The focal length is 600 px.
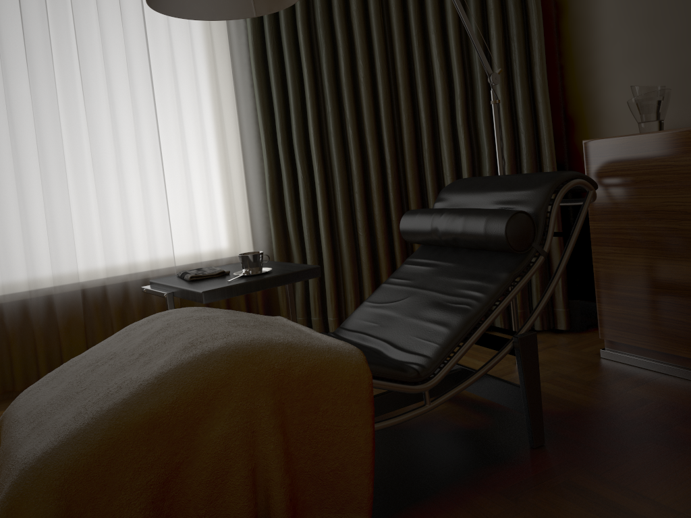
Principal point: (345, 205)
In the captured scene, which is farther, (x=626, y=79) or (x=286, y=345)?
(x=626, y=79)

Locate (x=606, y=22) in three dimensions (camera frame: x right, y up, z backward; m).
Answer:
(1.19, 0.84, -2.73)

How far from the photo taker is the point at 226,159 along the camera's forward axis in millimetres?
3192

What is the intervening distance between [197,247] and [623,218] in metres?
2.02

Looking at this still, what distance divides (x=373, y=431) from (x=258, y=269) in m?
0.96

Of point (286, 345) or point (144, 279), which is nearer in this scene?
point (286, 345)

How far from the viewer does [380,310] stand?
2027mm

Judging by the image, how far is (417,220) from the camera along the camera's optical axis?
215 centimetres

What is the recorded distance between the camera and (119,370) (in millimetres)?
1412

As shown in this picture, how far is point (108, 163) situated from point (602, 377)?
240 centimetres

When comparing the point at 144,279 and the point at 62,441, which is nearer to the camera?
the point at 62,441

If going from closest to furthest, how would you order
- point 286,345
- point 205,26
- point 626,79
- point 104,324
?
point 286,345
point 626,79
point 104,324
point 205,26

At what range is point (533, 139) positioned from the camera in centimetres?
284

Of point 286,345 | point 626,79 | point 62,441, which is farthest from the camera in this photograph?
point 626,79

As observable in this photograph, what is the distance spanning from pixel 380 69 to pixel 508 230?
150 centimetres

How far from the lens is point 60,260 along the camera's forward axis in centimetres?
281

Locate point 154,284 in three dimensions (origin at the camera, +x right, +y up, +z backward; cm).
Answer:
(-77, -32, -240)

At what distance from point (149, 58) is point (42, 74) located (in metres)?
0.50

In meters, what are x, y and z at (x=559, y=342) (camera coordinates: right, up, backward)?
(0.97, -0.62, -2.70)

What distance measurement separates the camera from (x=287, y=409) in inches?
54.3

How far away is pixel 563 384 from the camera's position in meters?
2.22

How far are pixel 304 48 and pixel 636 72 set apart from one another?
62.1 inches

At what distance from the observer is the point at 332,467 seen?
4.65ft
